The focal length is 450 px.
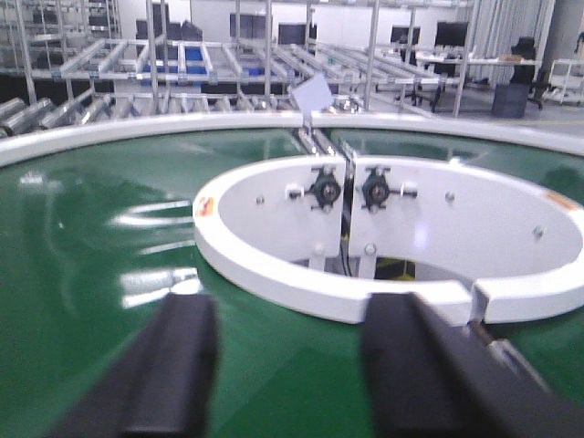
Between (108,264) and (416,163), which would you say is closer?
(108,264)

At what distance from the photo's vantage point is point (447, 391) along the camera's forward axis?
8.6 cm

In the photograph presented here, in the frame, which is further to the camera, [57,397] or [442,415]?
[57,397]

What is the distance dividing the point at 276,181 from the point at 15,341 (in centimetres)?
55.6

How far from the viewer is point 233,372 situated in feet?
1.403

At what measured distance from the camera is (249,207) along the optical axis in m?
0.867

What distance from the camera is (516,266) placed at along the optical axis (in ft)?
2.753

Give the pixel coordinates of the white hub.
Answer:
(383, 286)

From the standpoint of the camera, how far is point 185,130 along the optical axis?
132.8cm

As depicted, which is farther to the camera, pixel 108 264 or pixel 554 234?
pixel 554 234

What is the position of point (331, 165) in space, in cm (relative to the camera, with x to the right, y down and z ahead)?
(8.4, -8.4, 96.1)

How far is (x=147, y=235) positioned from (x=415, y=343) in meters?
0.637

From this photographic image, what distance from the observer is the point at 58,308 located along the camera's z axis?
510 mm

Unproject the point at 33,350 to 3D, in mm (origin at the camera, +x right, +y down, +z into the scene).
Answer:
(-255, 144, 446)

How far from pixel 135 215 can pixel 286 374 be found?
0.439 metres

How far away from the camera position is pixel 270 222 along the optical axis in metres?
0.924

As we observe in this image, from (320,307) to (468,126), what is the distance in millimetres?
1095

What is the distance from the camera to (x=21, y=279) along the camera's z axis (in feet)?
1.841
